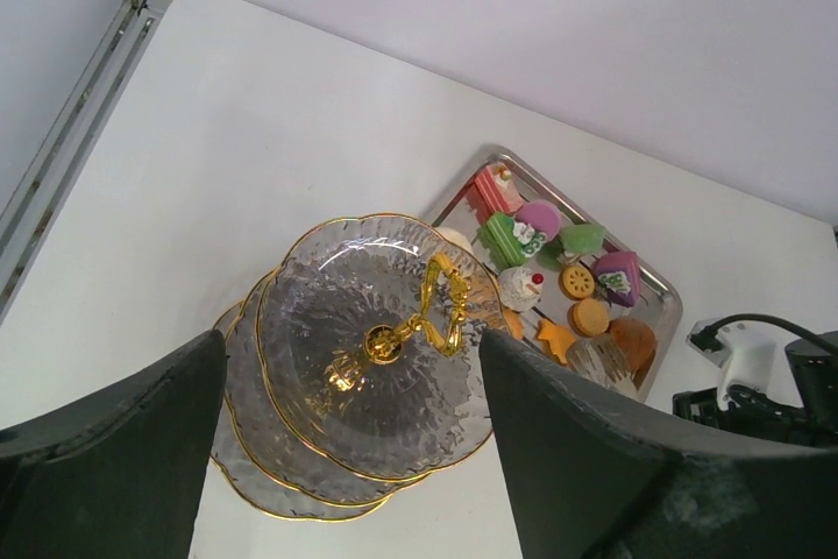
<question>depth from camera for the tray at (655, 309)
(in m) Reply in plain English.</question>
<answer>The camera sees the tray at (655, 309) at a depth of 0.676m.</answer>
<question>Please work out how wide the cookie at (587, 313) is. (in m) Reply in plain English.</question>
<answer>The span of the cookie at (587, 313) from edge to edge is 0.053m.</answer>
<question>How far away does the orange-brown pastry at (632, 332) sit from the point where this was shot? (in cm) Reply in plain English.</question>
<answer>The camera is separated from the orange-brown pastry at (632, 332) by 62.9cm.</answer>
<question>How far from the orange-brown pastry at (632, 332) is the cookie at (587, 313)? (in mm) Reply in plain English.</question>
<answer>Measured in 3D, the distance from the cookie at (587, 313) to the orange-brown pastry at (632, 332) is 63mm.</answer>
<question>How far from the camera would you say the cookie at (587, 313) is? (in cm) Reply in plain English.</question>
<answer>In camera coordinates, the cookie at (587, 313) has a depth of 62.8cm.</answer>
